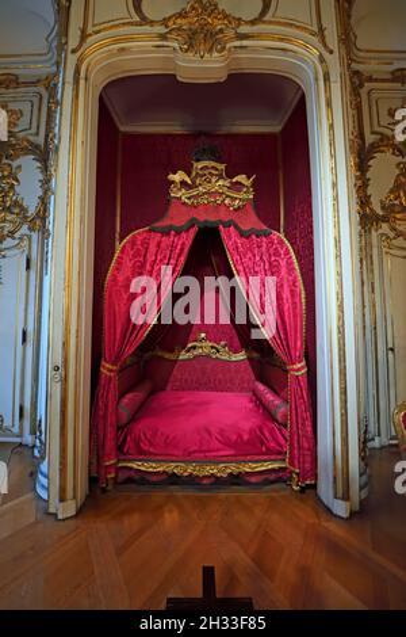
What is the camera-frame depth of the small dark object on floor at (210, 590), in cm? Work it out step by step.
Edge pixels: (165, 601), (253, 602)
Actual size parallel to the image plane ≈ 32.6 cm
Apparent size = √((253 - 165)² + (602 - 601)²) = 88 px
Focal length ≈ 310 px
Distance = focal length · actual size / apparent size = 310 · 32.6 / 88 = 114.8 cm
